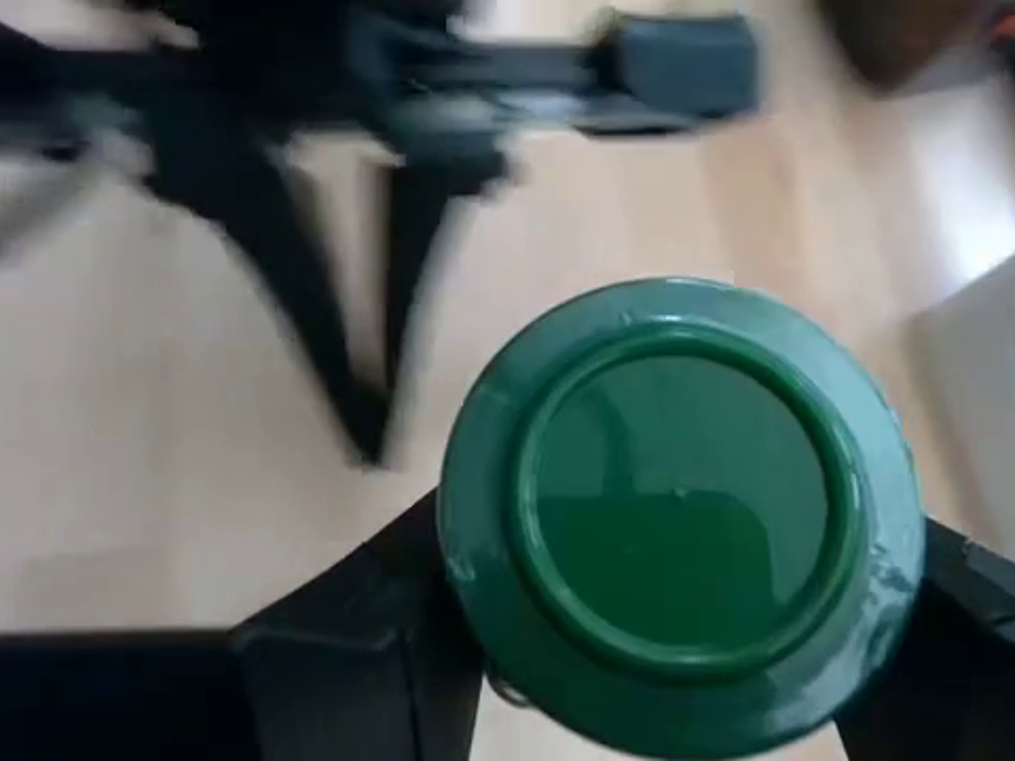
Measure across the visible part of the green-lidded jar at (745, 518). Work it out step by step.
Physical size ≈ 4.7 cm
Opposite edges: (438, 518), (923, 518)
Apparent size = 923 - 438 = 485 px
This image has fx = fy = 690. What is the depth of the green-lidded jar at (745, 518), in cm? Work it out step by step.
Distance from the camera = focal length * physical size / apparent size = 690 * 4.7 / 485 = 6.7 cm
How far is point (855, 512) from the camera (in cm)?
6.3
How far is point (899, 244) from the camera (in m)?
0.355
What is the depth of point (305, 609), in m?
0.061
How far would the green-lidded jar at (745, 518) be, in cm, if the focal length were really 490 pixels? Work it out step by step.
Distance from the camera = focal length * physical size / apparent size = 490 * 4.7 / 485 = 4.7 cm
